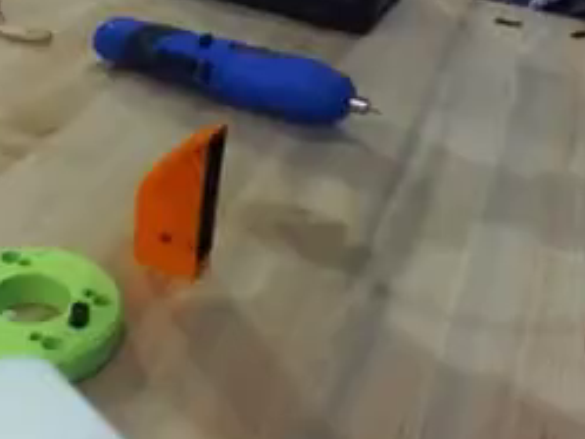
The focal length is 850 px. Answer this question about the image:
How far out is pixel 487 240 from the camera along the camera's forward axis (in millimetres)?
543

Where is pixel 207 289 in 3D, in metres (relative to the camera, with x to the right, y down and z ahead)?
(-0.046, 0.038, 0.456)

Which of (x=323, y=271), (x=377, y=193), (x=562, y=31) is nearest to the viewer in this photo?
(x=323, y=271)

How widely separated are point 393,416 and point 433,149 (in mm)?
282

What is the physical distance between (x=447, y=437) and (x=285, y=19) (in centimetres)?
51.7

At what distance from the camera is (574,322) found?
0.49 meters

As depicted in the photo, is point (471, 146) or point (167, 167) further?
point (471, 146)

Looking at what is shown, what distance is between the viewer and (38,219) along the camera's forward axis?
485mm

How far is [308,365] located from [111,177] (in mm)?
197

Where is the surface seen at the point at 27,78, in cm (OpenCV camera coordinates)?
(-20.0, -10.6, 63.5)

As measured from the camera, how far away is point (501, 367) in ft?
1.45

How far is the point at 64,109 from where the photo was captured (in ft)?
1.98

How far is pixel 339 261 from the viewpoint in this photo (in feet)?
1.64

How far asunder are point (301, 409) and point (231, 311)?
74 mm

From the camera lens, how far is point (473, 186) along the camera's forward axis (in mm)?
598

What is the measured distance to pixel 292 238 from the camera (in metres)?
0.51

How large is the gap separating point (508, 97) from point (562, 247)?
0.723 ft

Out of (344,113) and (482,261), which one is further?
(344,113)

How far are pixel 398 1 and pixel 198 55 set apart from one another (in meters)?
0.34

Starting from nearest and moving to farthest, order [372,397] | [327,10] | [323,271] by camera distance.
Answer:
1. [372,397]
2. [323,271]
3. [327,10]

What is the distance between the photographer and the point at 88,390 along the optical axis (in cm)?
37.9

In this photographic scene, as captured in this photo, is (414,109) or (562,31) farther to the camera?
(562,31)

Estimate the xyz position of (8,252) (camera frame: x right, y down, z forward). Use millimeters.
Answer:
(-144, 16, 422)
